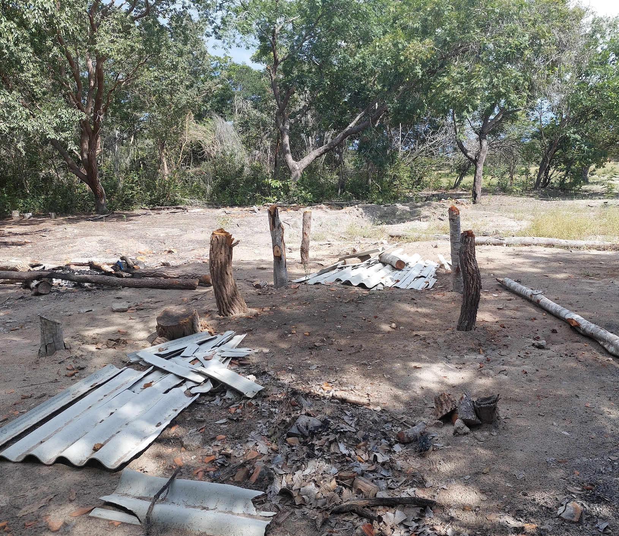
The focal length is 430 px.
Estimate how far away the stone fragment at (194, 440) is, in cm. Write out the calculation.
Opposite edges: (182, 440), (203, 440)
Actual size ≈ 15.8 cm
Size in the image = 203 − 182 = 21 px
Depth = focal length × actual size ÷ size in the image = 430 × 15.8 ÷ 21 = 323.5 cm
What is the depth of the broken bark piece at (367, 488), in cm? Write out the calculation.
Opposite edges: (353, 481), (376, 493)
Actual size ≈ 16.4 cm
Size in the image = √((376 − 353)² + (493 − 481)²) = 26 px
Depth = focal length × actual size ÷ size in the image = 430 × 16.4 ÷ 26 = 271.2 cm
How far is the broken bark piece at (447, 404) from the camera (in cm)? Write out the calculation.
Opposite edges: (441, 393), (441, 419)
Actual size ≈ 20.3 cm
Size in the image = 419 − 393 = 26 px
Depth = focal length × actual size ÷ size in the image = 430 × 20.3 ÷ 26 = 335.7 cm
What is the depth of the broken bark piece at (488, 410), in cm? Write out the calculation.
Opposite edges: (486, 396), (486, 423)
Actual size ≈ 19.7 cm
Size in the image = 423 − 396 = 27 px
Depth = focal length × actual size ÷ size in the image = 430 × 19.7 ÷ 27 = 313.7 cm
